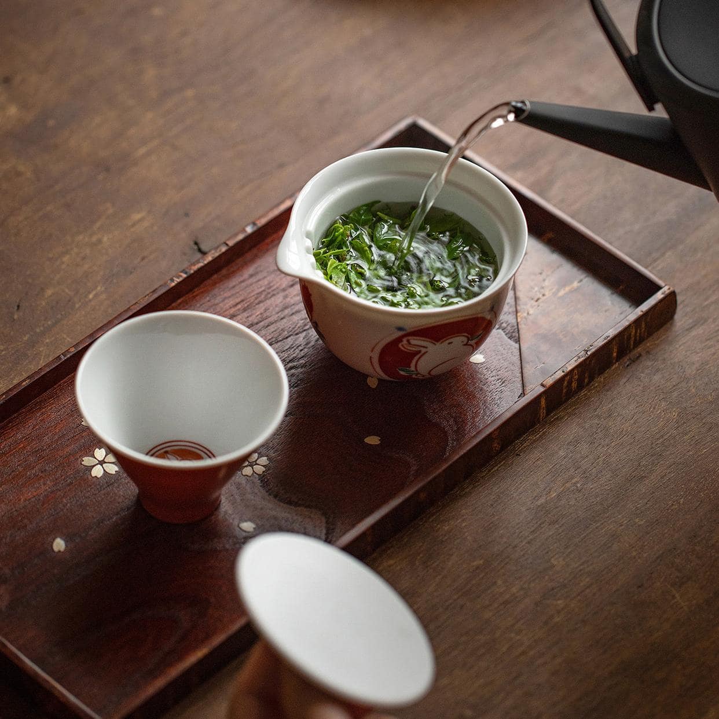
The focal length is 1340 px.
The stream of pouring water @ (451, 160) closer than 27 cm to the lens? No.
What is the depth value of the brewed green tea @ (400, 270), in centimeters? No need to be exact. About 55 cm.
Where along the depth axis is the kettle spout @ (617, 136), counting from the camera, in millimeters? About 532 mm.
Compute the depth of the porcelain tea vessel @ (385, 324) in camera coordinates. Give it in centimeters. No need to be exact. About 51 cm.
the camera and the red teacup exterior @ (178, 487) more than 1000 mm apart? No.
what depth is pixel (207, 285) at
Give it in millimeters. About 582 mm.
